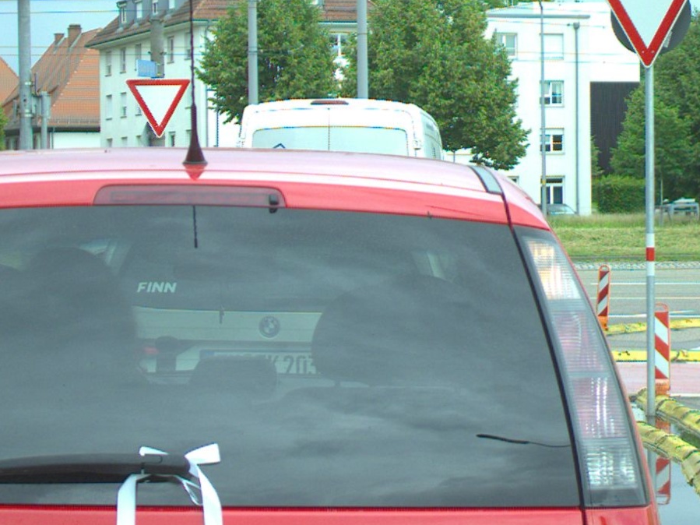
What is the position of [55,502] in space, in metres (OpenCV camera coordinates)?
(-0.43, 0.35, 3.88)

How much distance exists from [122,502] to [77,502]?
0.07 metres

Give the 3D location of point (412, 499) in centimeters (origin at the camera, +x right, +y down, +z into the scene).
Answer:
(9, 35, 398)

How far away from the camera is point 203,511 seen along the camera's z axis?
3.88m

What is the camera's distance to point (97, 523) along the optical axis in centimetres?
391

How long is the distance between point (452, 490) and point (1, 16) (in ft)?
50.6

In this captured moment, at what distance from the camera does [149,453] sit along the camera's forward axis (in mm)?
4015

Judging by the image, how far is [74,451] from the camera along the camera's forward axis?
12.7ft

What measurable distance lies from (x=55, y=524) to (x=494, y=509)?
2.13 ft

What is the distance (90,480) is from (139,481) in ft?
0.54

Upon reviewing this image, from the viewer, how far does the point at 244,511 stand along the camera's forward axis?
12.8 feet

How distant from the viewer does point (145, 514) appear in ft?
12.9

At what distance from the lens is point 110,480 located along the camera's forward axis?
3.83 m

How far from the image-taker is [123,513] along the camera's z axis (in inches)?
154

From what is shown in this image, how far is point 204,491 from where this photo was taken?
12.9ft

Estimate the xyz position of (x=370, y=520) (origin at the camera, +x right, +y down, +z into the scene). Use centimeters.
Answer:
(3, 38, 396)
